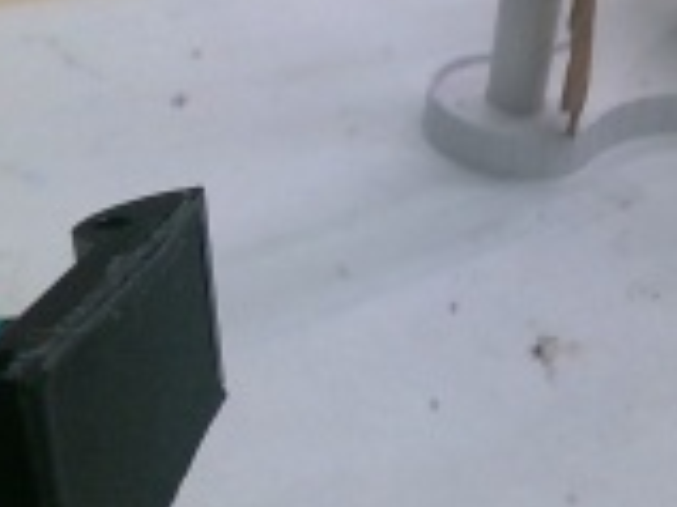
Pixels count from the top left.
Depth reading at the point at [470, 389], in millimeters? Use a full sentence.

From where the picture was taken, the point at [470, 389] is about 218 mm away.

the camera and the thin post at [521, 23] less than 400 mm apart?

yep

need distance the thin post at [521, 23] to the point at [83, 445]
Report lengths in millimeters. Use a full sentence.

The thin post at [521, 23] and the point at [83, 445] sit about 233 mm from each other.

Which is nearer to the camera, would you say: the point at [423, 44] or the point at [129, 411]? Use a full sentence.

Measured from the camera, the closer of the point at [423, 44] and the point at [129, 411] is the point at [129, 411].

